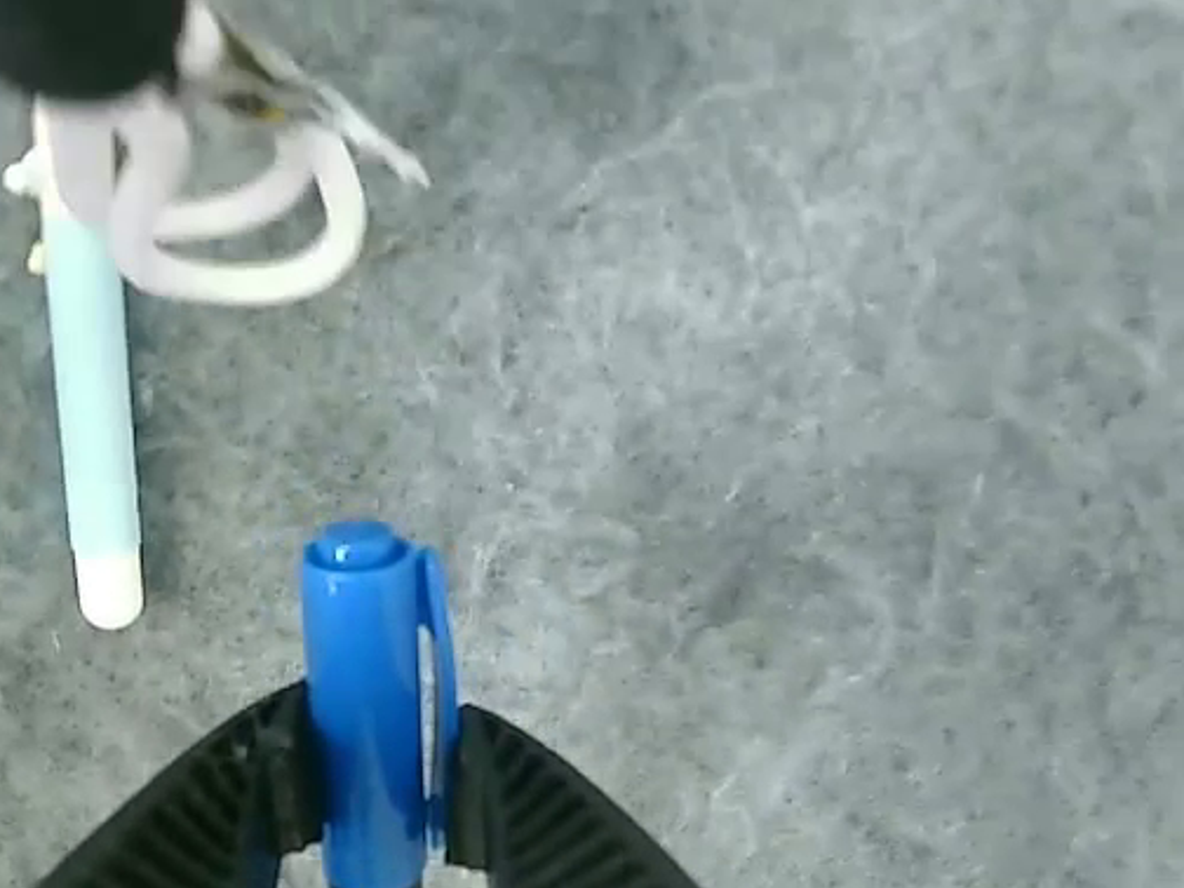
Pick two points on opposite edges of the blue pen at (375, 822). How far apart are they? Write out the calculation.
Real size ≈ 1.4 cm
Opposite edges: (326, 825), (443, 818)
Size in pixels = sqrt((443 - 326)^2 + (825 - 818)^2) = 117 px
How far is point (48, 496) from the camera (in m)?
0.19
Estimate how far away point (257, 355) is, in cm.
19.0
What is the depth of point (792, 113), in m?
0.19
